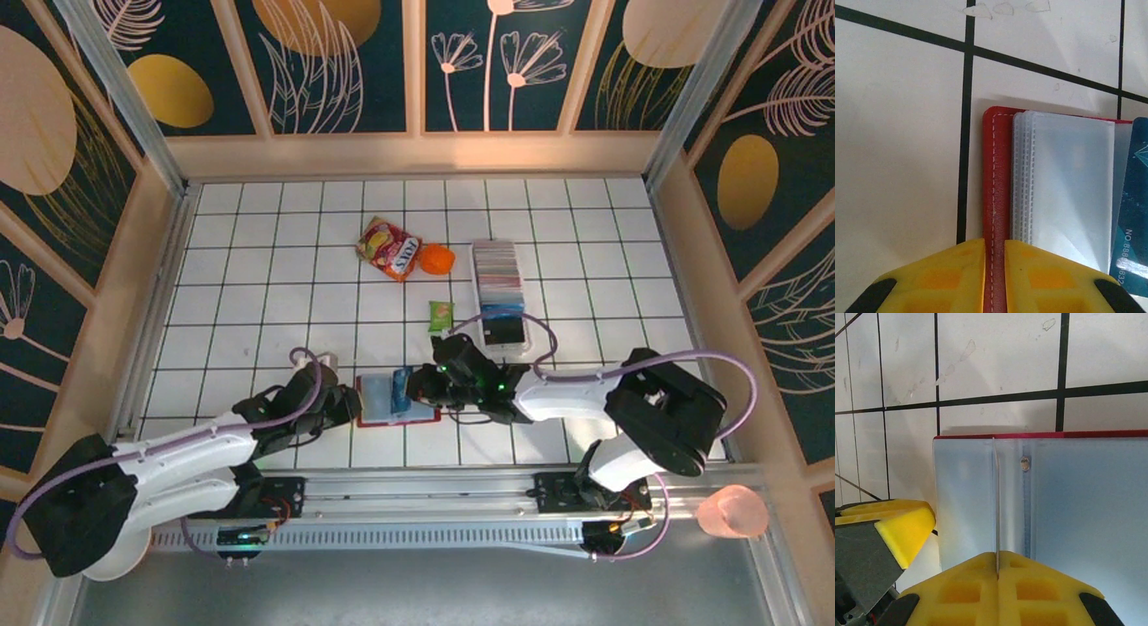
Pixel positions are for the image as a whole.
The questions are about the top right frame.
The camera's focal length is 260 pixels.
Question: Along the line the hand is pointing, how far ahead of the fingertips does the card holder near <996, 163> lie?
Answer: approx. 19 mm

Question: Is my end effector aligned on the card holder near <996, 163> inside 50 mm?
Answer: yep

